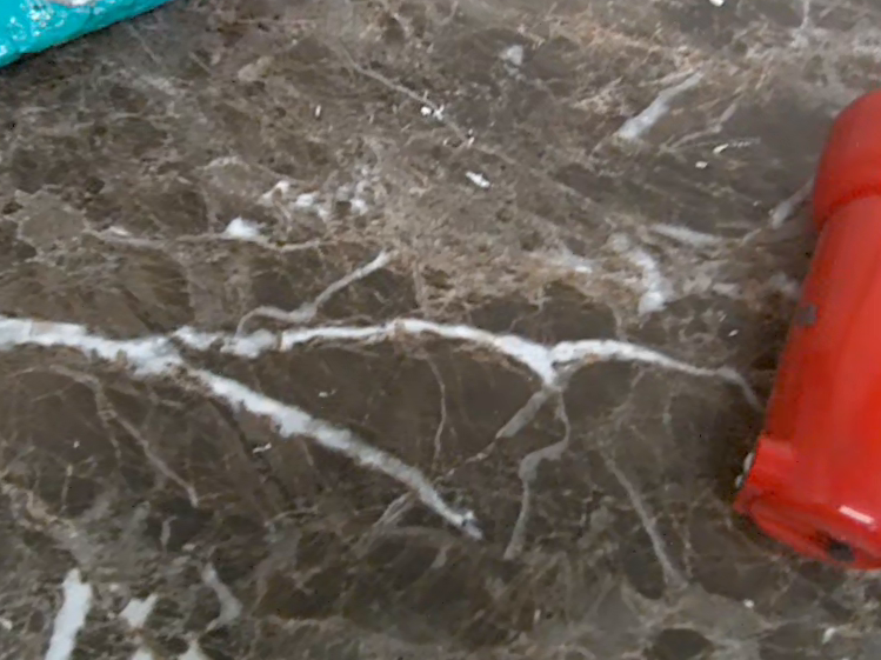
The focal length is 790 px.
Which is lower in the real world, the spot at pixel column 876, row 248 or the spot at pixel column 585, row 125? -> spot at pixel column 585, row 125
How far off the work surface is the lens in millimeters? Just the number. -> 193
